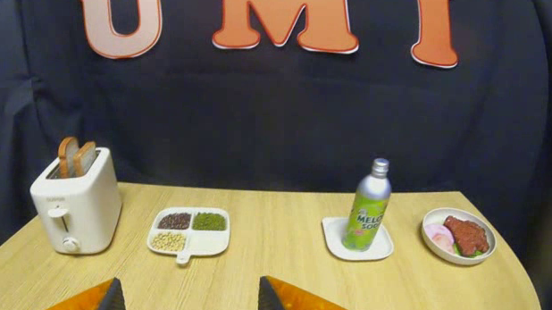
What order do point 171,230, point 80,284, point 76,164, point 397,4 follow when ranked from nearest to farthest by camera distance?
1. point 80,284
2. point 76,164
3. point 171,230
4. point 397,4

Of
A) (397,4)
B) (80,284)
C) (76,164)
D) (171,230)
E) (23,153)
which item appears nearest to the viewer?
(80,284)

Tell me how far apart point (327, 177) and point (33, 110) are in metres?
1.005

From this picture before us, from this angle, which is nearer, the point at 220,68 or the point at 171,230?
the point at 171,230

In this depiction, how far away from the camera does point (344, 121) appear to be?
2.492 ft

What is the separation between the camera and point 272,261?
0.502m

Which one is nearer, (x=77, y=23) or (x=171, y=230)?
(x=171, y=230)

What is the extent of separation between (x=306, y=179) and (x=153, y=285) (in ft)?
1.756

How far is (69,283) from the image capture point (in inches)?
14.13

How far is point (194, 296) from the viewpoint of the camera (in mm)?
399

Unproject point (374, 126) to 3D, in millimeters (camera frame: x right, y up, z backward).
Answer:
(270, 87, -758)

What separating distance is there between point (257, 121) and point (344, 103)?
23.8 cm

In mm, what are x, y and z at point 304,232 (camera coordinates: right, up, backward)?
(65, -183, -596)

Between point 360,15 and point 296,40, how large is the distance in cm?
19.2

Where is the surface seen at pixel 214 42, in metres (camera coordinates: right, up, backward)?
(-0.142, 0.337, -0.699)

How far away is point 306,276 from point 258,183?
1.387 ft

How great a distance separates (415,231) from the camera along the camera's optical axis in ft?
1.922

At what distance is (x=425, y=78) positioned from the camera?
696 millimetres

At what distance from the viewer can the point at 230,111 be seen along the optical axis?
0.772m

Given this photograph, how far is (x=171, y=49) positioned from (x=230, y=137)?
32.3 centimetres

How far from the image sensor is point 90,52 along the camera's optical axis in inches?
28.38

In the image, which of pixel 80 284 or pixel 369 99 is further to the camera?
pixel 369 99

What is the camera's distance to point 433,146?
76.6 centimetres
